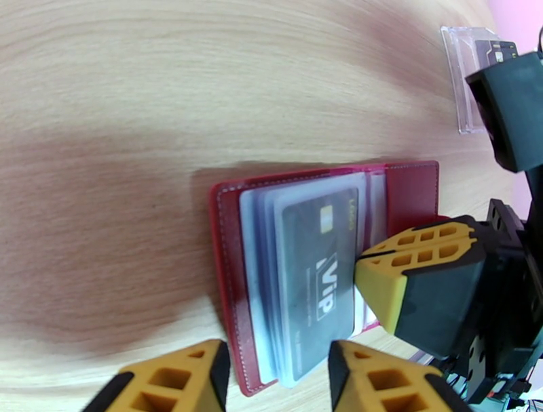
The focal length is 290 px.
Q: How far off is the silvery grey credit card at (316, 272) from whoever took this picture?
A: 12.1cm.
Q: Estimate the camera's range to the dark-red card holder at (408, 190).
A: 16.0cm.
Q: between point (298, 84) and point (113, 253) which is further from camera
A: Point (298, 84).
